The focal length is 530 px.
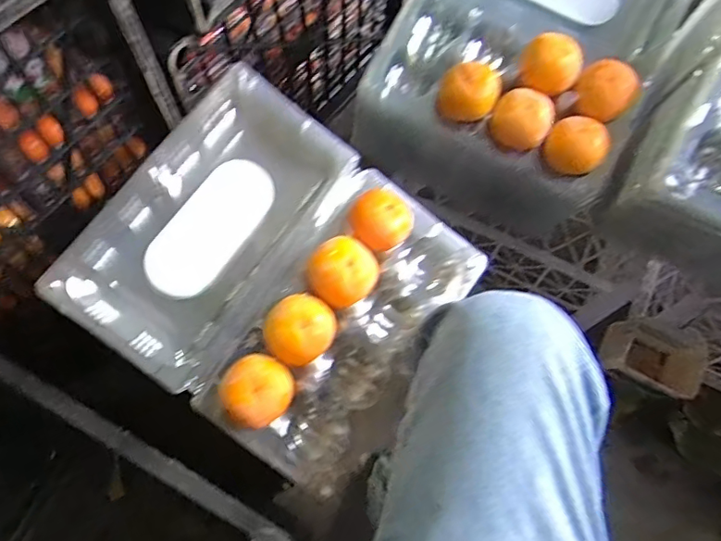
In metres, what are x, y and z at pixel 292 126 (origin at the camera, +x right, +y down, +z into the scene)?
(-0.061, -0.129, 0.474)

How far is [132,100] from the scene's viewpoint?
0.555 metres

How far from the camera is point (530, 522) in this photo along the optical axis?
13.84 inches

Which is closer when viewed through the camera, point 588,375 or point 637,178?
point 588,375

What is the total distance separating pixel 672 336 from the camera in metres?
0.685

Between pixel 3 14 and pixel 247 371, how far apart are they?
31.8 cm

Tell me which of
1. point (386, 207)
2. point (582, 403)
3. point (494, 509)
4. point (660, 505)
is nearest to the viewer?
point (494, 509)

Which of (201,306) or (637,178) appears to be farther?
(637,178)

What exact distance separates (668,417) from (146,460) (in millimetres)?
656

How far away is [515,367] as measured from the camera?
1.248 ft

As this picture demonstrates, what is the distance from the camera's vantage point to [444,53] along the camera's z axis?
0.551 m

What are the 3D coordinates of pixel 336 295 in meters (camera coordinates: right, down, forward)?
(-0.020, 0.020, 0.434)

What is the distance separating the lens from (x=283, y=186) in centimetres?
47.9

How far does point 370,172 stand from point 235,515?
0.309 m

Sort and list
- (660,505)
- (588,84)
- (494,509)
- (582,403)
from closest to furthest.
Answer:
1. (494,509)
2. (582,403)
3. (588,84)
4. (660,505)

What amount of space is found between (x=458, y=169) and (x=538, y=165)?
0.097m

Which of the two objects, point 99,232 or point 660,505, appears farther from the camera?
point 660,505

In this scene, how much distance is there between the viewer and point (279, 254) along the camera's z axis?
47.2 centimetres

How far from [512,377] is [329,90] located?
66.2cm

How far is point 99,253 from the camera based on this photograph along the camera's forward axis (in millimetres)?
429

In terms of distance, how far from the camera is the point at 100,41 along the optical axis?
47.9cm

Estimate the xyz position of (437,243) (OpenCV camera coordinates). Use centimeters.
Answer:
(7.2, -2.6, 51.1)

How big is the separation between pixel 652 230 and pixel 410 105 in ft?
0.928
